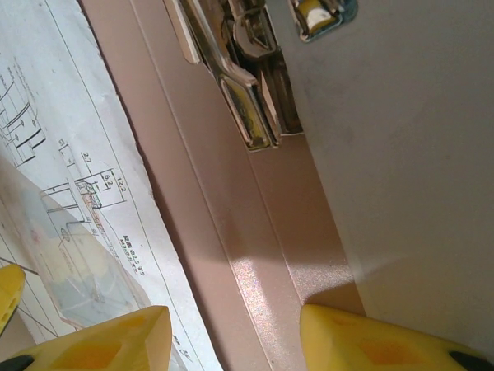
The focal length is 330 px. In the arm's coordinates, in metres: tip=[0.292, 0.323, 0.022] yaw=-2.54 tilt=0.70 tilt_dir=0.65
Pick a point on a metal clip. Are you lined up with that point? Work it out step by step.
Metal clip: at (251, 107)
Going straight down, the gripper lands at: (256, 302)
Gap right in the image: about 0.002 m
Gap up in the image: about 0.060 m
Image right, in the arm's axes = (cos(yaw), sin(yaw)) = (cos(-2.54), sin(-2.54)) = (-0.824, -0.566)
Image up, in the arm's axes = (-sin(yaw), cos(yaw)) = (0.566, -0.824)
Move = gap right * image right + gap up * image up = 0.002 * (-0.824, -0.566) + 0.060 * (0.566, -0.824) = (0.032, -0.051) m
New position = tip + move = (0.292, 0.323) + (0.032, -0.051) = (0.324, 0.272) m
Distance to move = sqrt(0.032^2 + (-0.051)^2) = 0.060 m
Lined up (within 0.02 m)? 0.060 >= 0.02, so no
